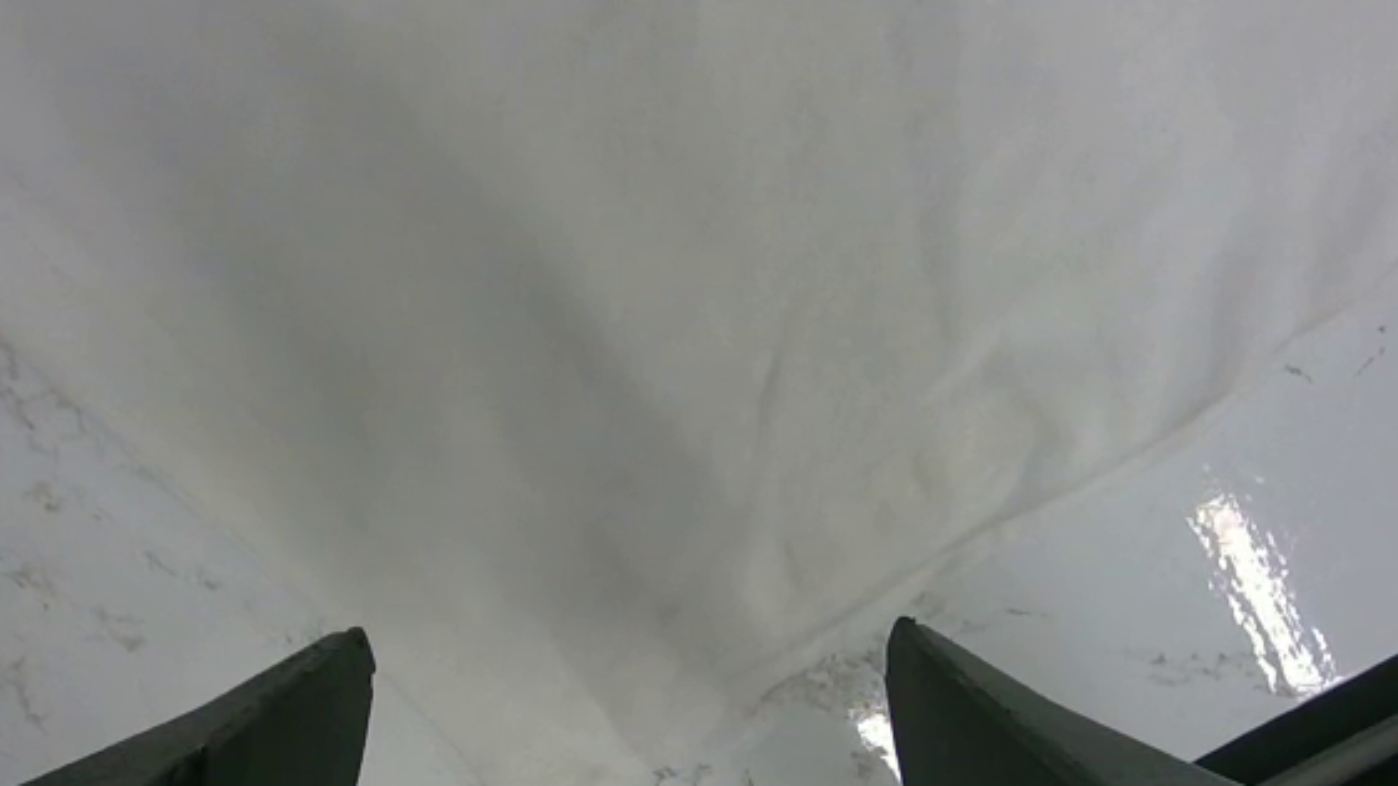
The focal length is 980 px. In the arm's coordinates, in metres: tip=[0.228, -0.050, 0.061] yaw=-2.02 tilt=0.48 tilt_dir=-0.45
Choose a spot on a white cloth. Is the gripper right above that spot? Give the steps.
White cloth: at (603, 294)
Where the gripper would land: (628, 518)
Gap right in the picture ≈ -0.004 m
Gap up in the picture ≈ 0.046 m
Picture right, in the arm's axes = (cos(yaw), sin(yaw)) = (cos(-2.02), sin(-2.02)) = (-0.434, -0.901)
Picture up, in the arm's axes = (-sin(yaw), cos(yaw)) = (0.901, -0.434)
Move = gap right · picture right + gap up · picture up = -0.004 · (-0.434, -0.901) + 0.046 · (0.901, -0.434) = (0.043, -0.016) m
New position = tip + move = (0.228, -0.050) + (0.043, -0.016) = (0.271, -0.066) m
Length of the move = √(0.043² + (-0.016)²) = 0.046 m
Lined up (within 0.02 m)? 0.046 ≥ 0.02, so no
